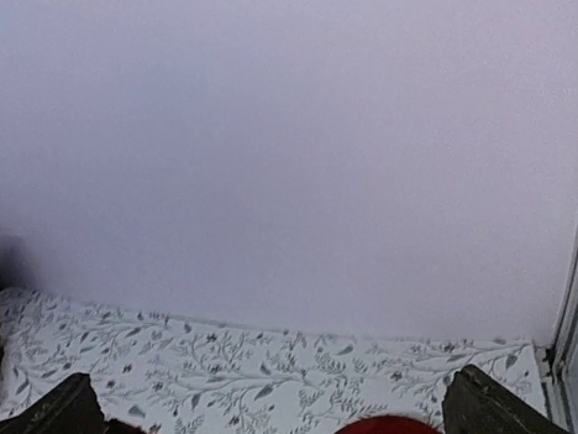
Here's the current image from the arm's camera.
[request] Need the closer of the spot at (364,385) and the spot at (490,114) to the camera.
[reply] spot at (490,114)
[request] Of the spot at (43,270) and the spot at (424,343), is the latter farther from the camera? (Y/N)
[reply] N.
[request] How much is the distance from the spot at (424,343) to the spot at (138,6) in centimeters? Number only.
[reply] 62.2
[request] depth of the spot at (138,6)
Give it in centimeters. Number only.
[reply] 49.1
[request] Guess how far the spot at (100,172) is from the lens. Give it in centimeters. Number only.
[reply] 63.1
